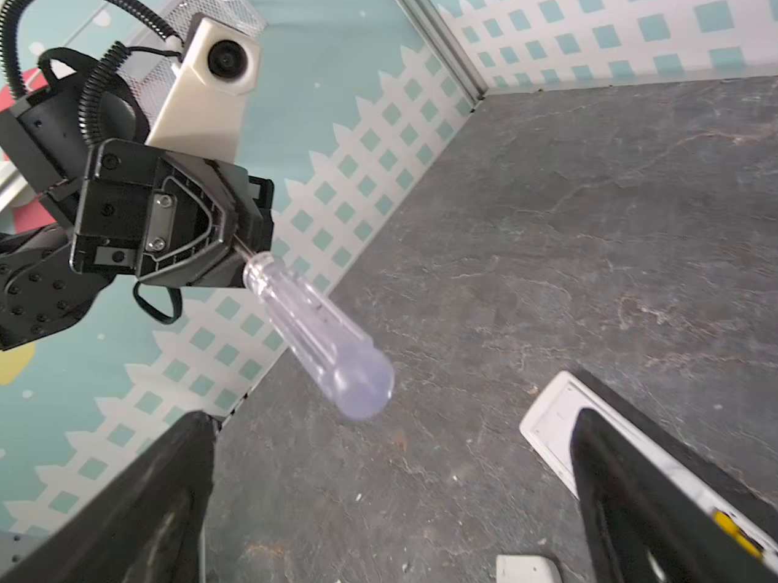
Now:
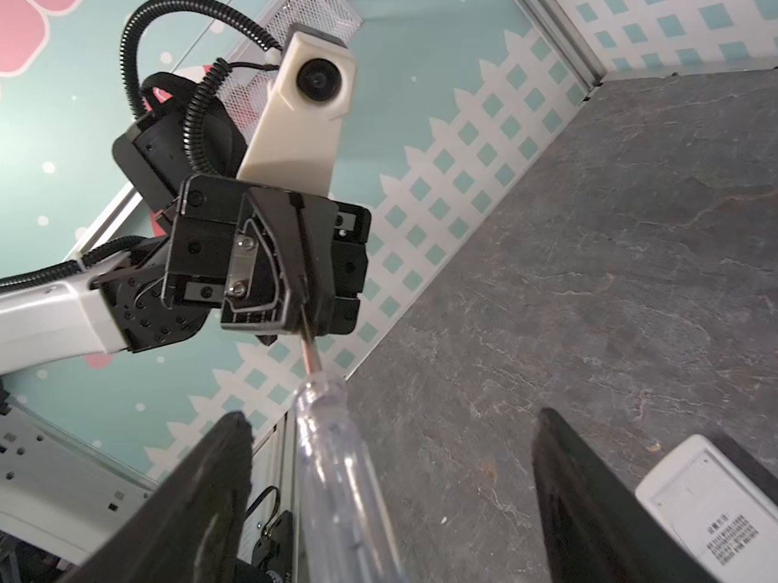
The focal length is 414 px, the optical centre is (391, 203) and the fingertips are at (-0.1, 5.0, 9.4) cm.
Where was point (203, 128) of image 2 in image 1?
[100, 107]
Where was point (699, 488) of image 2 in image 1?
[565, 411]
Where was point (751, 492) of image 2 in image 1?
[601, 406]
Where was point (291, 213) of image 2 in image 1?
[210, 169]
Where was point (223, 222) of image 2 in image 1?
[139, 185]
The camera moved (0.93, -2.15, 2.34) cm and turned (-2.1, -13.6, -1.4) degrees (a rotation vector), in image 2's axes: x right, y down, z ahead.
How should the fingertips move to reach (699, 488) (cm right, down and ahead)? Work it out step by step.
In image 1: (565, 411)
Lens distortion: small
Corrected for the turn = (565, 411) rotated by (2.1, 13.6, 1.4) degrees = (685, 426)
Disparity in y = 426 − 488 = -62 px
Pixels from centre = 426 − 203 = 223 px
Depth = (focal length × move down − pixels from centre × move ahead) ÷ disparity = (414 × (-2.15) − 223 × 2.34) ÷ (-62) = (-890.1 − 521.82) ÷ (-62) = -1411.92 ÷ (-62) = 22.8 cm
Right of the camera ≈ 17.0 cm
Down from the camera ≈ 14.8 cm
From the fingertips = (right, down, depth) − fingertips = (17.0, 14.8, 22.8) − (-0.1, 5.0, 9.4) = (17.1, 9.8, 13.4) cm
Between the fingers? no
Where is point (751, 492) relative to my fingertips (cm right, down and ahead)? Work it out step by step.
In image 1: (601, 406)
Lens distortion: small
Corrected for the turn = (601, 406) rotated by (2.1, 13.6, 1.4) degrees = (732, 427)
Disparity in y = 427 − 492 = -65 px
Pixels from centre = 427 − 203 = 224 px
Depth = (focal length × move down − pixels from centre × move ahead) ÷ disparity = (414 × (-2.15) − 224 × 2.34) ÷ (-65) = (-890.1 − 524.16) ÷ (-65) = -1414.26 ÷ (-65) = 21.8 cm
Right of the camera ≈ 19.0 cm
Down from the camera ≈ 14.3 cm
From the fingertips = (right, down, depth) − fingertips = (19.0, 14.3, 21.8) − (-0.1, 5.0, 9.4) = (19.1, 9.3, 12.4) cm
Between the fingers? no
